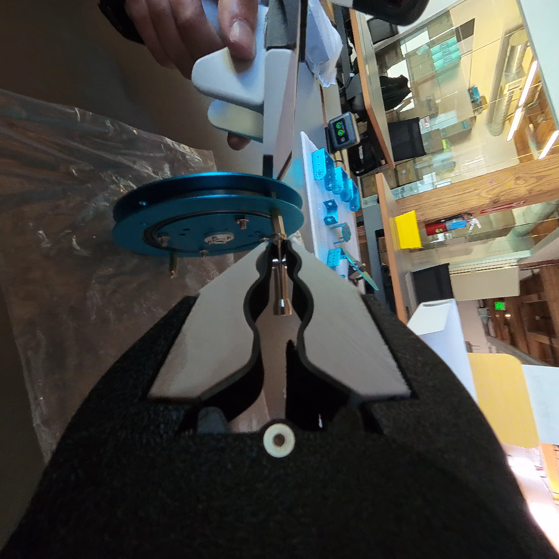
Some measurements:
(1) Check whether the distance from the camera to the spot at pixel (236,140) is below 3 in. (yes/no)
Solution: No.
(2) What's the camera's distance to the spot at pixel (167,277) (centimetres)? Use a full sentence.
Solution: The distance from the camera to the spot at pixel (167,277) is 21.1 cm.
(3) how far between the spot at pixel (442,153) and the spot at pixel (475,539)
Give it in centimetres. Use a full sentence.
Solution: The direct distance between the spot at pixel (442,153) and the spot at pixel (475,539) works out to 492.3 cm.
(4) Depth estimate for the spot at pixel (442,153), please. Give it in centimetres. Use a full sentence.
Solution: The spot at pixel (442,153) appears at a camera distance of 387.7 cm.
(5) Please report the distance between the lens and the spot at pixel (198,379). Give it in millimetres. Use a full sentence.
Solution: The camera sees the spot at pixel (198,379) at a depth of 68 mm.
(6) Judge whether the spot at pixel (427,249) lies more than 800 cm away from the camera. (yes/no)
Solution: No.
